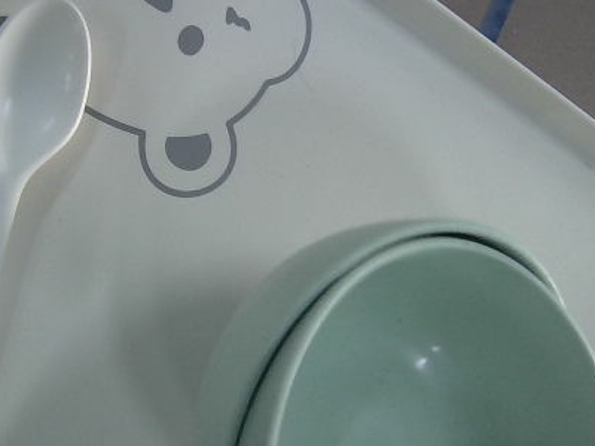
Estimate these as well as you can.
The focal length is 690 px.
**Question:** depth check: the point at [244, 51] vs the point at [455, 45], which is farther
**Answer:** The point at [455, 45]

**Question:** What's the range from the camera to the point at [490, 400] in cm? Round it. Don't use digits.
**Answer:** Twenty-two centimetres

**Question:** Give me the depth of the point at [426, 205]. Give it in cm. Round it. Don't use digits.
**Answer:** Twenty-eight centimetres

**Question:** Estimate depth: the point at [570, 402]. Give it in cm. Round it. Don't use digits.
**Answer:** Twenty-two centimetres

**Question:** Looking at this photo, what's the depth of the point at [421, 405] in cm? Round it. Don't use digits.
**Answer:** Twenty-two centimetres

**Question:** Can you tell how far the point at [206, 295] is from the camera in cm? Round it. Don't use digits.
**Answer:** Twenty-four centimetres

